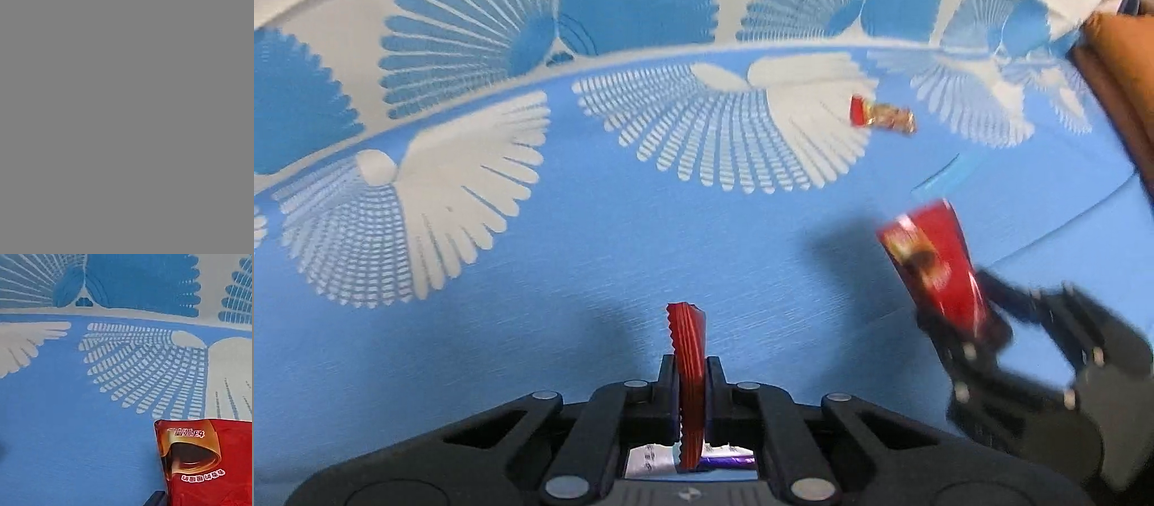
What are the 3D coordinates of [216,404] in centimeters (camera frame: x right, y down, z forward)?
(7.5, 2.0, 28.3)

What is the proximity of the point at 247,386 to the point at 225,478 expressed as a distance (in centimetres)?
17.5

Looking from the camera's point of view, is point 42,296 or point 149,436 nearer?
point 149,436

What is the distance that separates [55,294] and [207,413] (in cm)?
24.8

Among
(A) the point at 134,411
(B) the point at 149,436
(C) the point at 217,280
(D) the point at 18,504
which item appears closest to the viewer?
(D) the point at 18,504

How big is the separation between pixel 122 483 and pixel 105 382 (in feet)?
0.38

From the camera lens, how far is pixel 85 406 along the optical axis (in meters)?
0.30

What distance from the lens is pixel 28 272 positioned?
0.41 metres

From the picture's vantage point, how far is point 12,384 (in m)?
0.34

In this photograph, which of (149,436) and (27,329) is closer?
(149,436)

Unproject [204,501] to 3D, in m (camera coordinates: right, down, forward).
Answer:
(0.029, 0.047, 0.129)

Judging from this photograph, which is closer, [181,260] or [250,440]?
[250,440]

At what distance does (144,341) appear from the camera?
36.8 cm

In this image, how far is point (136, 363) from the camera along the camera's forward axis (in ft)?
1.12

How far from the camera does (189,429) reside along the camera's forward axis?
0.17 m

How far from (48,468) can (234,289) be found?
0.26 metres

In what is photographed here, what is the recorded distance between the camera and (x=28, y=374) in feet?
1.16

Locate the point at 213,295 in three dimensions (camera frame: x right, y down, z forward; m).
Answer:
(0.091, -0.092, 0.365)

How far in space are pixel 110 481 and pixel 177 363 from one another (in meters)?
0.15

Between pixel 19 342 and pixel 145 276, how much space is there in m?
0.17

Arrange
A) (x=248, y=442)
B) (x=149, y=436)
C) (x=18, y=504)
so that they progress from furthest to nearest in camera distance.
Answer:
1. (x=149, y=436)
2. (x=18, y=504)
3. (x=248, y=442)

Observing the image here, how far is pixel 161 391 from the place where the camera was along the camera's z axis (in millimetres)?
304

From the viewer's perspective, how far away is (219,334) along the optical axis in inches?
14.35
